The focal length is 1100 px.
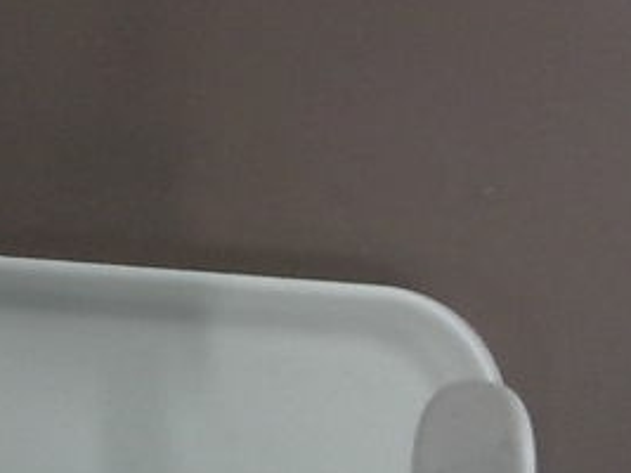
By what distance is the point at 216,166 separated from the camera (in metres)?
0.270

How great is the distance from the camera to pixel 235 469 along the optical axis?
0.263 metres

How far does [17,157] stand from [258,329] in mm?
71

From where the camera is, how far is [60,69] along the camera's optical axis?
0.268m

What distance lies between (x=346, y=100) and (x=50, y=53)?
0.072 meters

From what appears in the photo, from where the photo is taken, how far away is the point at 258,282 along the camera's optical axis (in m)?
0.261

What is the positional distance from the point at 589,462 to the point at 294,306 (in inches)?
3.27

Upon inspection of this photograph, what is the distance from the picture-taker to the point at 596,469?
0.893 ft

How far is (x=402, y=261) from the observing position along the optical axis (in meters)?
0.272

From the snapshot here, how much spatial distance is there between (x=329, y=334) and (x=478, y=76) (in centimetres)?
7.5

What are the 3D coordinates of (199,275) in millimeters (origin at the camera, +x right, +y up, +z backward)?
(-27, -9, -261)

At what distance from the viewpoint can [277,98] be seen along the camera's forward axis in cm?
27.2

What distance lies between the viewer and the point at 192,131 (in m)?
0.270

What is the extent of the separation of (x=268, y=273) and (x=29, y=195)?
0.059 metres

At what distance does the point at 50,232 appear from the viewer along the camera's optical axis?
266 mm

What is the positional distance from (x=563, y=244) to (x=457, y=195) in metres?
0.030

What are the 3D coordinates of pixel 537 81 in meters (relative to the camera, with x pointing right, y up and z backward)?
(0.057, 0.040, -0.276)

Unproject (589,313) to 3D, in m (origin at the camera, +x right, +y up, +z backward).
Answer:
(0.069, -0.019, -0.274)
